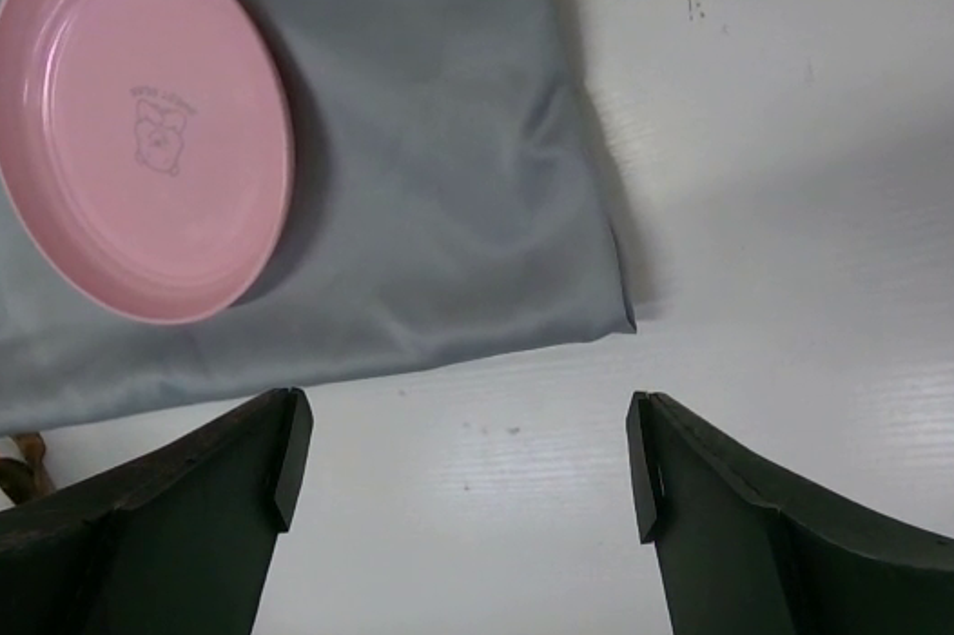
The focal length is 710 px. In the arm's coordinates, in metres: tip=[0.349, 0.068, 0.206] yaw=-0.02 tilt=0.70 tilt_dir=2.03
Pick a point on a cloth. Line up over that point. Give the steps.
Cloth: at (447, 240)
Going straight down, the gripper lands at: (635, 256)
Offset right in the image ≈ -0.090 m
Offset up in the image ≈ 0.002 m
Image right, in the arm's axes = (cos(yaw), sin(yaw)) = (cos(-0.02), sin(-0.02)) = (1.000, -0.020)
Image up, in the arm's axes = (-sin(yaw), cos(yaw)) = (0.020, 1.000)
Move = offset right · image right + offset up · image up = -0.090 · (1.000, -0.020) + 0.002 · (0.020, 1.000) = (-0.090, 0.004) m
New position = tip + move = (0.349, 0.068) + (-0.090, 0.004) = (0.259, 0.072) m
Length of the move = √((-0.090)² + 0.004²) = 0.090 m
Lined up before the move (within 0.02 m)? 0.090 ≥ 0.02, so no
